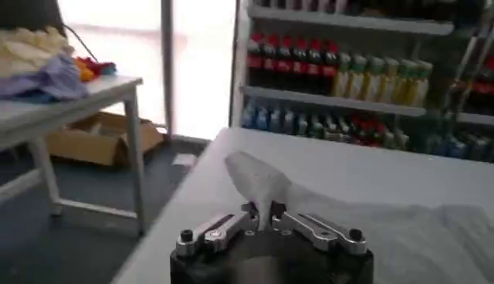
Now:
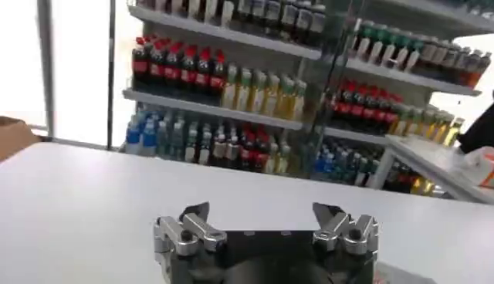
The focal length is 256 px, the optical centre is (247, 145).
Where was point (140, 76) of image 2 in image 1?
[255, 71]
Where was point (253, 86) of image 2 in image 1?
[367, 72]
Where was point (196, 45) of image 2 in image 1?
[306, 37]
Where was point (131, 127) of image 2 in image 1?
[244, 121]
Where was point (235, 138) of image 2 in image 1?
[346, 128]
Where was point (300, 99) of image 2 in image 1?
[424, 83]
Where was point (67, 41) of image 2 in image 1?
[182, 49]
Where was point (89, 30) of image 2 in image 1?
[200, 37]
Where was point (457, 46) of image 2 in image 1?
out of view
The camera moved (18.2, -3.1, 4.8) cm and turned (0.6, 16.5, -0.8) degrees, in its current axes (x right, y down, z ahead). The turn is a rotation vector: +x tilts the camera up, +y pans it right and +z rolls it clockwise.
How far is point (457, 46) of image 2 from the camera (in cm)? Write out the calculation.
Same point in image 1: out of view, so can't triangulate
Estimated depth ≈ 133.6 cm
